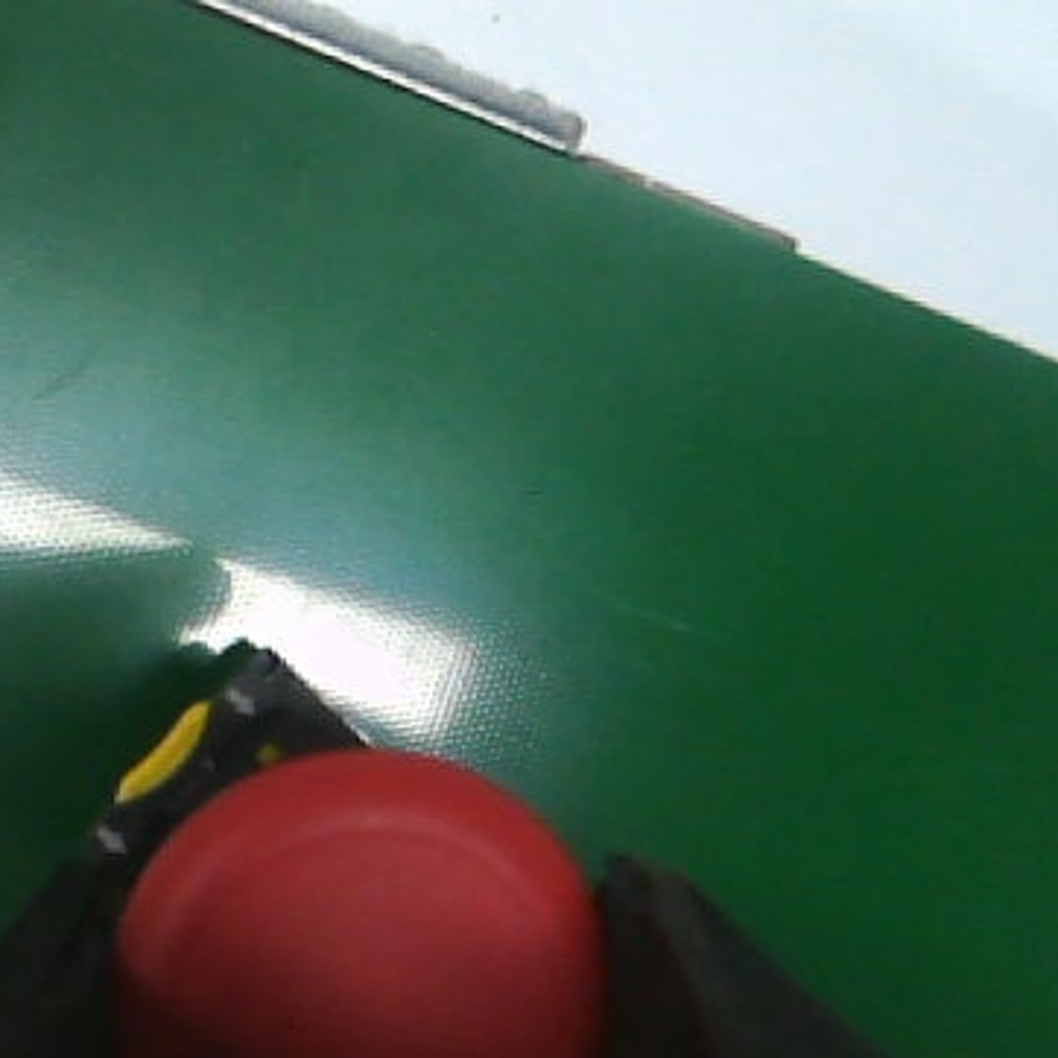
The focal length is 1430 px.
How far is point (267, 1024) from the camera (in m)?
0.111
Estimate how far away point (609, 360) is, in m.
0.184
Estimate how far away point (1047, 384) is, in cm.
19.4
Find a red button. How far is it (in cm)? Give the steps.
Location: (363, 963)
Endpoints: (118, 1008), (600, 1008)
Size in the image = 600 - 118 = 482 px
Actual size ≈ 3.9 cm
Distance from the camera = focal length * actual size / size in the image = 1430 * 3.9 / 482 = 11.6 cm
